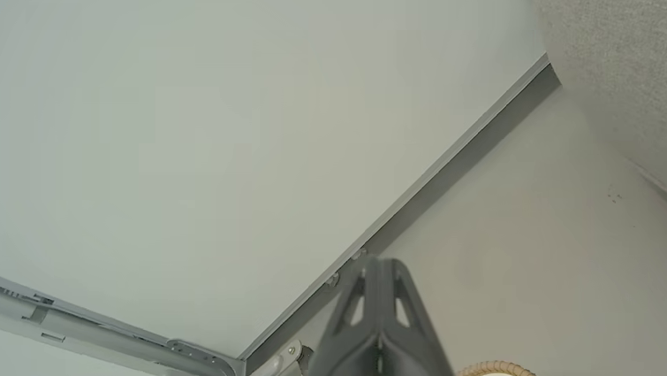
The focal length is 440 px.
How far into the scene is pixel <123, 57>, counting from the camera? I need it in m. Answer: 0.649 metres or so.
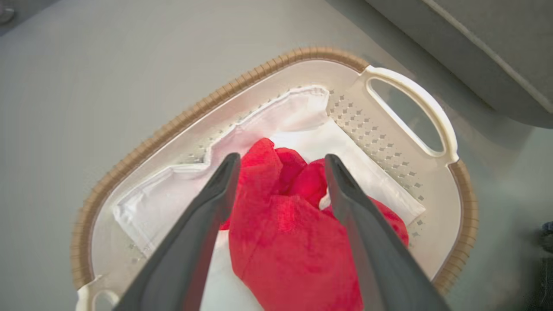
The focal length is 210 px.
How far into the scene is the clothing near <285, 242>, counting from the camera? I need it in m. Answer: 0.192 metres or so.
